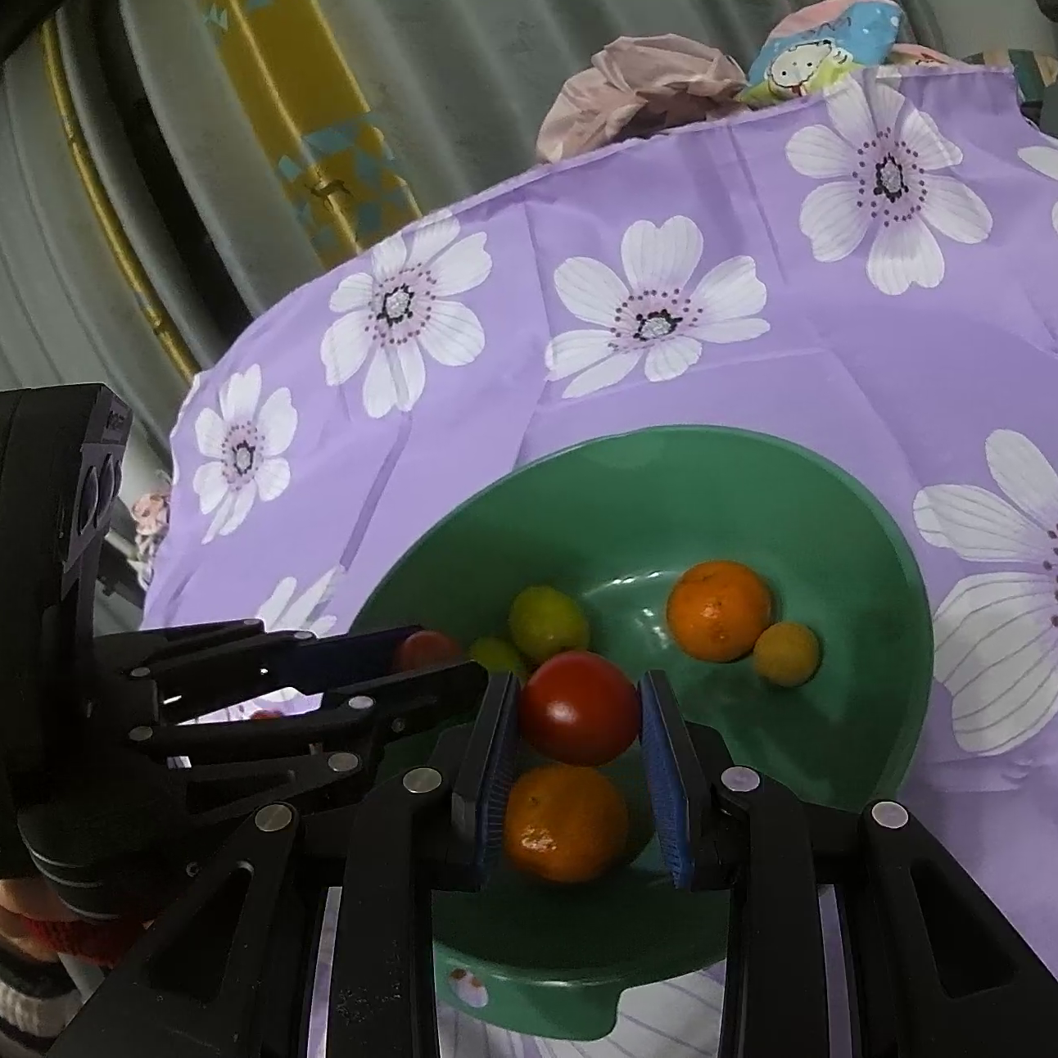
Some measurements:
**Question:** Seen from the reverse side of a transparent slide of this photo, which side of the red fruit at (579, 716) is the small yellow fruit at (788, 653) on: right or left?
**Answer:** Left.

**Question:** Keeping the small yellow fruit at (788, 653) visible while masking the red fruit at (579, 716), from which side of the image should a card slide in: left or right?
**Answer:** Left.

